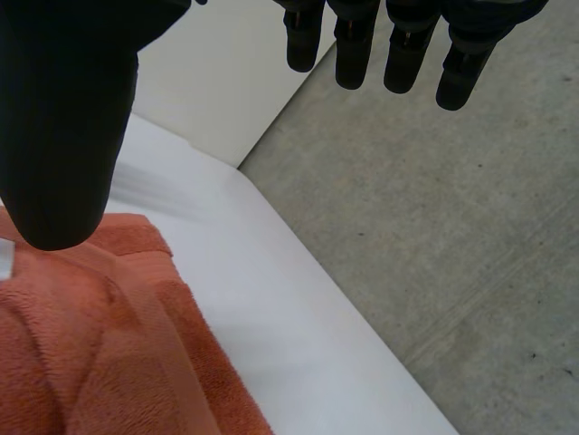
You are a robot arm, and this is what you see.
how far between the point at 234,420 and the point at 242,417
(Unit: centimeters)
0.7 cm
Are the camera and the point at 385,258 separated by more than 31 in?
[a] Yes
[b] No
b
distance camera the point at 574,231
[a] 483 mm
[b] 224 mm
a
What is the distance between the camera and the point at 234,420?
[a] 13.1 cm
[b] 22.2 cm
b
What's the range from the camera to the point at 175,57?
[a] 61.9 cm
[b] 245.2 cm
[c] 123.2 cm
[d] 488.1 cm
a
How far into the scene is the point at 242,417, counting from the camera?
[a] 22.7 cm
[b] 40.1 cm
a
